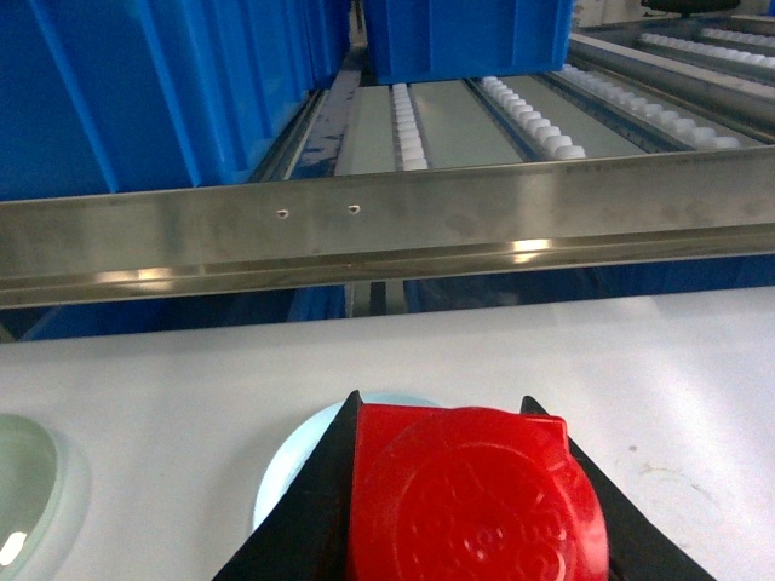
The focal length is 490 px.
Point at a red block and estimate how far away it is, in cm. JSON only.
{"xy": [469, 493], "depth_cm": 6.1}
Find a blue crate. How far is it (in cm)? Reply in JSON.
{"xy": [420, 39], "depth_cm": 75.7}
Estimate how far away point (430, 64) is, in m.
0.78
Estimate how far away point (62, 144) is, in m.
0.34
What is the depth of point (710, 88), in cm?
61.0
